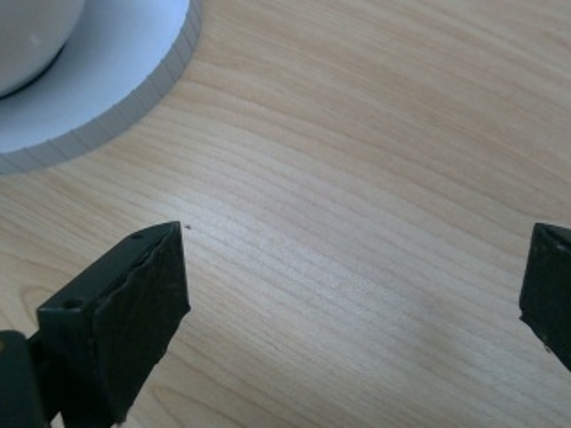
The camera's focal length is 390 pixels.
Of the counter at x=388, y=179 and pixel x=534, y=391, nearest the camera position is pixel x=534, y=391.
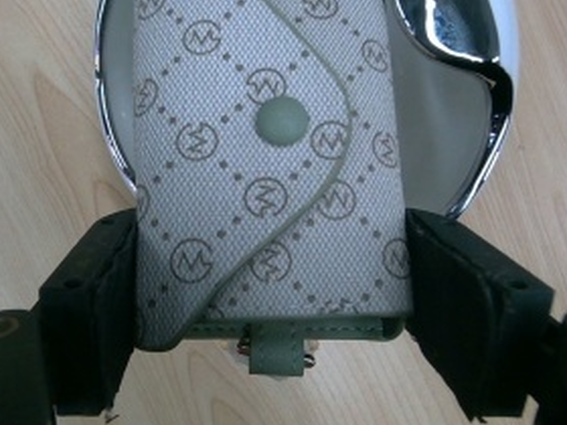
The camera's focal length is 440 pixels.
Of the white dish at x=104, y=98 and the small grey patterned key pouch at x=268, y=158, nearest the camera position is the small grey patterned key pouch.
